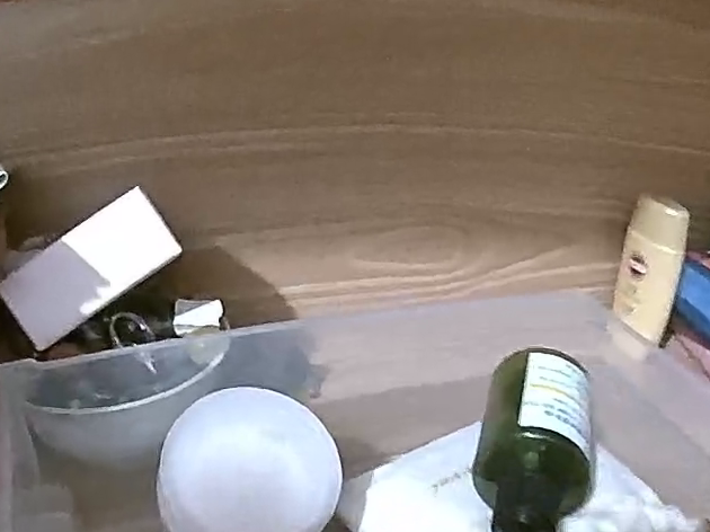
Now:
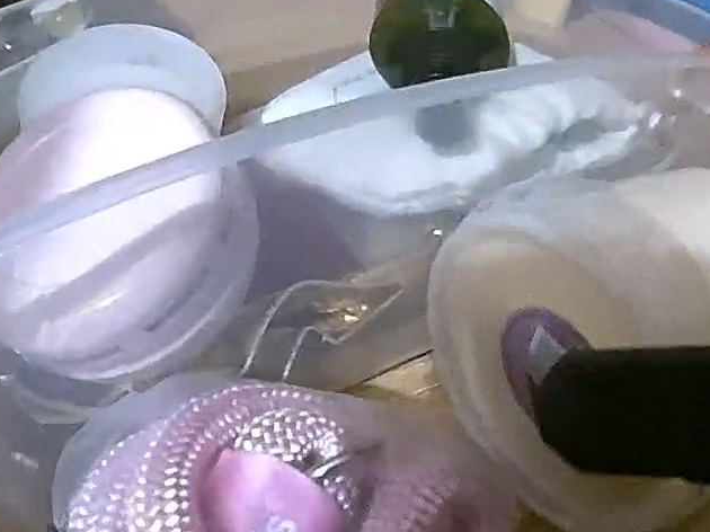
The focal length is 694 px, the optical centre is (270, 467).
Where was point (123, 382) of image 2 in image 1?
out of view
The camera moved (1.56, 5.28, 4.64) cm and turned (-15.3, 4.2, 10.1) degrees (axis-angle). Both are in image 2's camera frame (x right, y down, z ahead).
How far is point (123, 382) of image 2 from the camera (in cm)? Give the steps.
Same point in image 1: out of view, so can't triangulate
Depth by eye ≈ 12.7 cm
